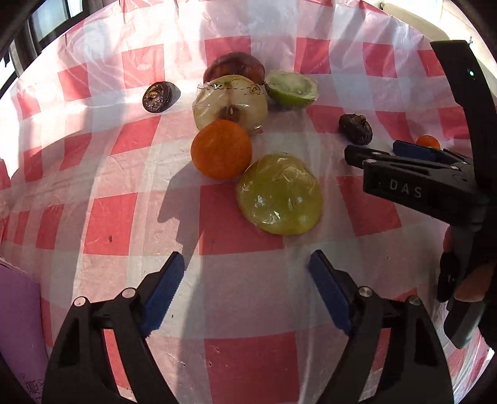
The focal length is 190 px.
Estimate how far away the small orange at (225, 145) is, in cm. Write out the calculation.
Physical span ≈ 4.3 cm
Endpoints: (203, 174), (241, 126)
Apparent span = √((241 − 203)² + (174 − 126)²) = 61 px
Depth = focal length × physical span ÷ apparent span = 190 × 4.3 ÷ 61 = 13.4 cm
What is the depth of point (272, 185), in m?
0.117
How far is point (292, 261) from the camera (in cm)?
12.0
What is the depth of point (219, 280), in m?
0.114
